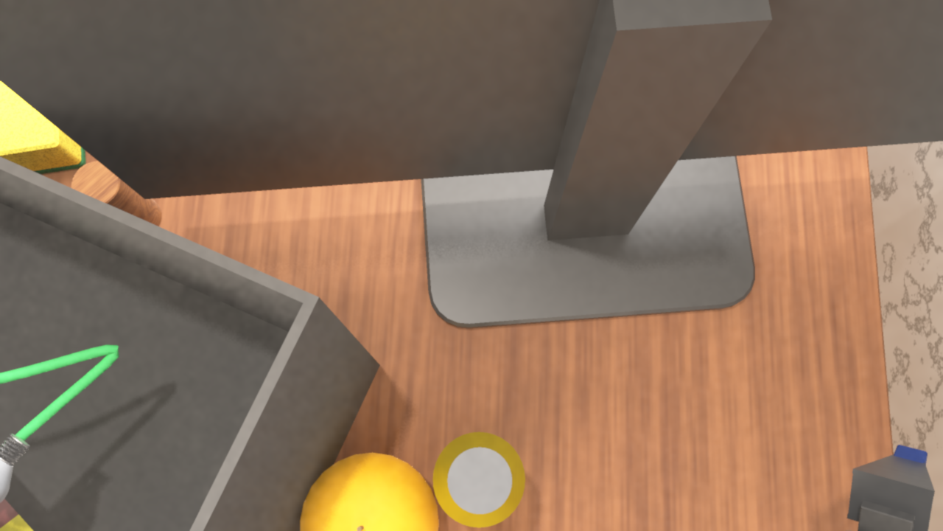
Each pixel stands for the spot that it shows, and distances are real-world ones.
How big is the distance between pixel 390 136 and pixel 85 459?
296 mm

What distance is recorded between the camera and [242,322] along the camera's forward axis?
539 millimetres

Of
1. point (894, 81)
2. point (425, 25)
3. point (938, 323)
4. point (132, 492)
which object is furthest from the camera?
point (938, 323)

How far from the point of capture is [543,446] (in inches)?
20.56

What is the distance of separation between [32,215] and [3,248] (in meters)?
0.034

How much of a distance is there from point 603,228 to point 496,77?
0.609 feet

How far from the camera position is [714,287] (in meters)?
0.537

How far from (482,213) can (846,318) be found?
0.835ft

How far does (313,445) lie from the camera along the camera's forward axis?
0.431m

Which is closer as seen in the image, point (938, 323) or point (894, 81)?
point (894, 81)

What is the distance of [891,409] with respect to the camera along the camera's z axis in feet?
2.173

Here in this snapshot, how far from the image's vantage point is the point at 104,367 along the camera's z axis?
17.29 inches

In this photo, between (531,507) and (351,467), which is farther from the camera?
(531,507)

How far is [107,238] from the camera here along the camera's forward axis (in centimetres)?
44.5

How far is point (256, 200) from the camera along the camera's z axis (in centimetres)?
56.3

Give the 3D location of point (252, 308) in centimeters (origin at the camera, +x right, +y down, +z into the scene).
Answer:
(-12.9, 2.5, 47.7)

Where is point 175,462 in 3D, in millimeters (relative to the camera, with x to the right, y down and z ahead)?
(-189, 126, 517)
